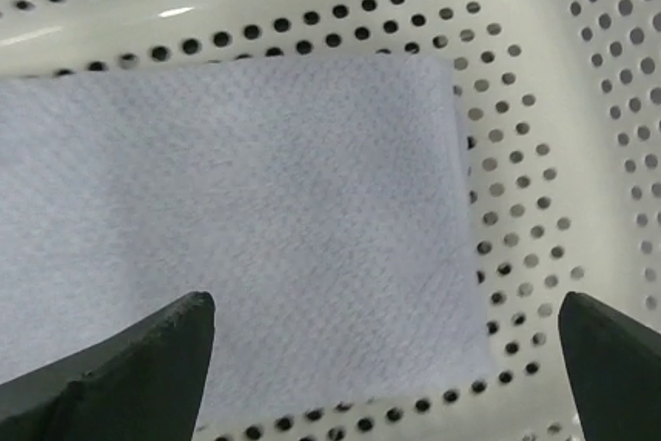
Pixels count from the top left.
### Relative to my fingertips, how far to the side is the towel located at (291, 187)?
Left by 36 mm.

### tcp to the towel along the approach axis, how far
76 mm.

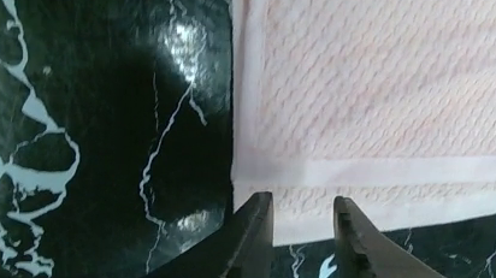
### Relative to my fingertips, how far to the side is the towel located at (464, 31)?
Right by 64 mm.

### tcp to the towel along the approach axis, how far
76 mm.

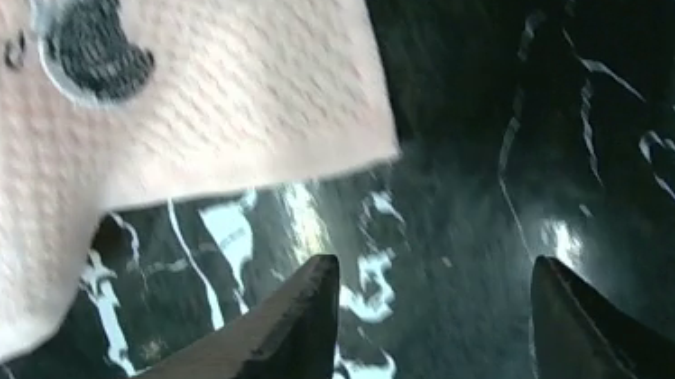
### Relative to my fingertips, how far to the side is the small black drawing located at (87, 56)?
Left by 76 mm.

### tcp to the small black drawing located at (87, 56) along the approach axis, how far
40 mm.

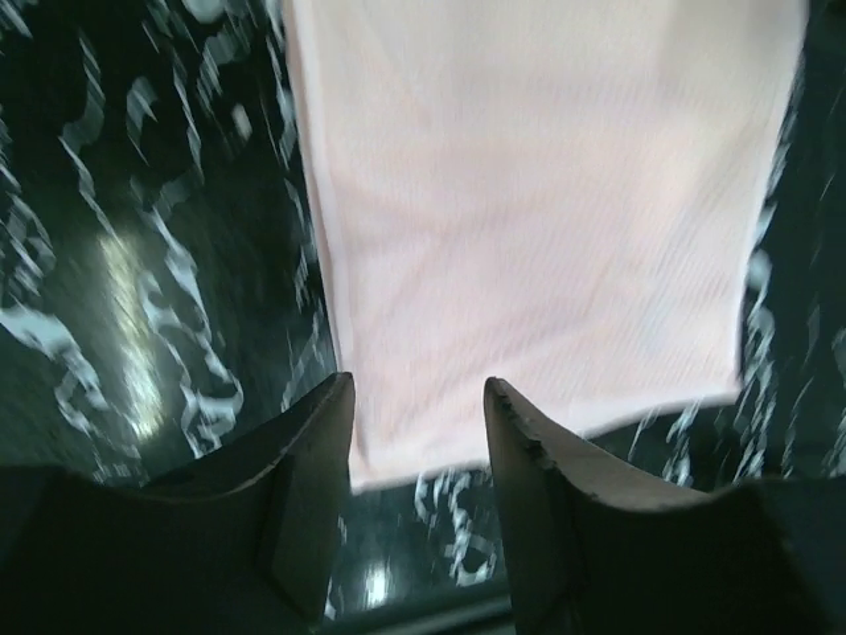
### Relative to my fingertips, how far to the side is the pink towel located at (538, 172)?
Right by 58 mm.

### tcp to the pink towel along the approach axis, how far
143 mm.

